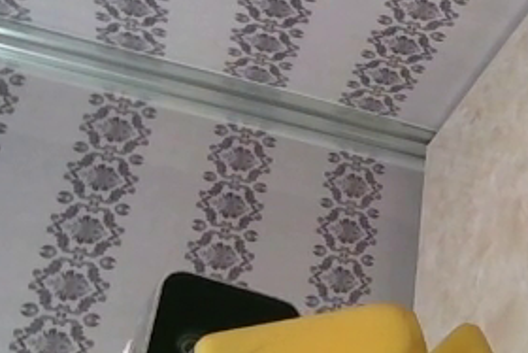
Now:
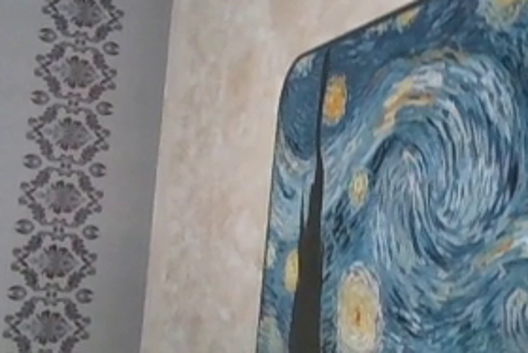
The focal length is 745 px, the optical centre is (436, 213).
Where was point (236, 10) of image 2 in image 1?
[492, 269]
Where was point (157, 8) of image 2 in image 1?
[399, 273]
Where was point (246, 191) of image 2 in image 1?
out of view
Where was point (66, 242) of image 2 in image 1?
out of view
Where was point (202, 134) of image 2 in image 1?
out of view
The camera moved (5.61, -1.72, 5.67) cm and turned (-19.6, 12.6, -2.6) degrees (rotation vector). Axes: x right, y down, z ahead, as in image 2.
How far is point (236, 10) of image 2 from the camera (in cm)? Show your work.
In image 1: (492, 269)
Lens distortion: small
Without the rotation = (492, 269) rotated by (19.6, -12.6, 2.6) degrees = (328, 6)
Shift in x = 328 - 236 = 92 px
Pixels from centre = 328 - 436 = -108 px
Depth = (focal length * move right - pixels from centre * move ahead) / shift = (745 * 5.61 - (-108) * 5.67) / 92 = (4179.45 - (-612.36)) / 92 = 4791.81 / 92 = 52.1 cm
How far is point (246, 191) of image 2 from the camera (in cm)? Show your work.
In image 1: out of view, so can't triangulate
Depth by eye ~ 46.2 cm
